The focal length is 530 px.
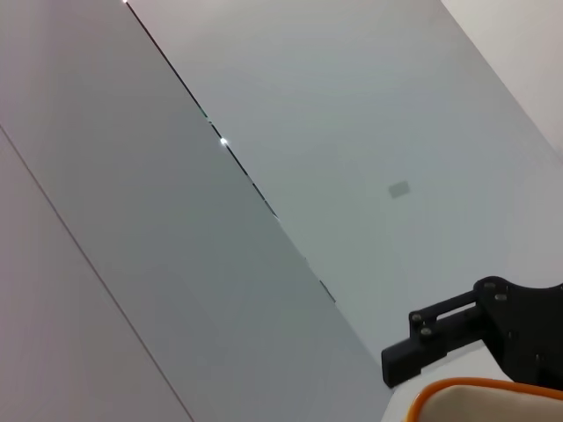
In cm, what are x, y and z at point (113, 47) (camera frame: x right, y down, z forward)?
(-23.9, -24.7, 80.0)

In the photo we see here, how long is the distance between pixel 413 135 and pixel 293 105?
19.5cm

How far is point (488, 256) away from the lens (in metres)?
0.80

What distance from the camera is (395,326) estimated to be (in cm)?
87.8

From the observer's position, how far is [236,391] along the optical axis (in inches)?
24.42

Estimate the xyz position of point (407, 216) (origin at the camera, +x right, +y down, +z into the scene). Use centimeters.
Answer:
(20.6, 0.5, 83.6)

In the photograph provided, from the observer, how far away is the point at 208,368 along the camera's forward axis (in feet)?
1.99

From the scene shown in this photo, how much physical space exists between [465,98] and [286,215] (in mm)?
334

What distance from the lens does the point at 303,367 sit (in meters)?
0.74

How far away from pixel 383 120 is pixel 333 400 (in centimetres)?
41.9

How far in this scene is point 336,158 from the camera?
859 millimetres

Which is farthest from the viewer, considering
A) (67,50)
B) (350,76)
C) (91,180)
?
(350,76)

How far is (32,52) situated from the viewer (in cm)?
65.5

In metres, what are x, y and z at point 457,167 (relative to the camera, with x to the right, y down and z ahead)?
(0.268, -0.068, 0.794)

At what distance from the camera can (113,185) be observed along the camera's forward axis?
2.128 ft

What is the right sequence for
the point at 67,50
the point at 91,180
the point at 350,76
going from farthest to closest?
the point at 350,76 → the point at 67,50 → the point at 91,180

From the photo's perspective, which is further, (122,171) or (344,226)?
(344,226)

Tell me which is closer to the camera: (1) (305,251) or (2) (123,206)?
(2) (123,206)

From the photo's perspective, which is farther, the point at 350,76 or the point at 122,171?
the point at 350,76

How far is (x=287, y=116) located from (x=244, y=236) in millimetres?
215

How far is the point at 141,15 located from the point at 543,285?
763 millimetres

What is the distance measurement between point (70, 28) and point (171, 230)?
0.32 meters

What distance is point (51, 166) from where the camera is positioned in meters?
0.59
